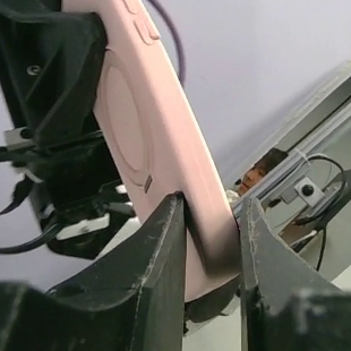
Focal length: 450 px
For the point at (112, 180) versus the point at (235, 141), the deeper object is the point at (235, 141).
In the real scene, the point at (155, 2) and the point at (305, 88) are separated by 365 millimetres, point to point.
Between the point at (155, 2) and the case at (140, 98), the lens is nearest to the case at (140, 98).
